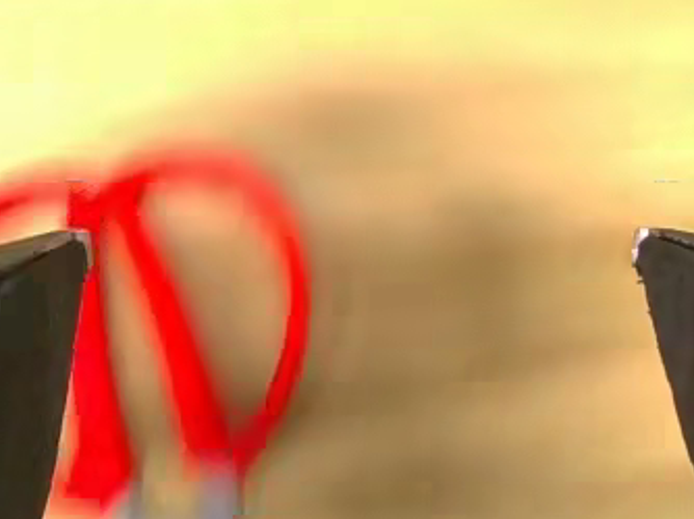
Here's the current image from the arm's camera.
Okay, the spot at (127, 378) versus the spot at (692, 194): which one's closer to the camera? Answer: spot at (127, 378)
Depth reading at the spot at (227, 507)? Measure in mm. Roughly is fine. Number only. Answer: 164
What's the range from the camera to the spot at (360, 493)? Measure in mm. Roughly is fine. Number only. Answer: 169
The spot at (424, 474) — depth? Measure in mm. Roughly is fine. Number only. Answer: 172
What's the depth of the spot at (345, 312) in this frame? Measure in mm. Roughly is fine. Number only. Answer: 187
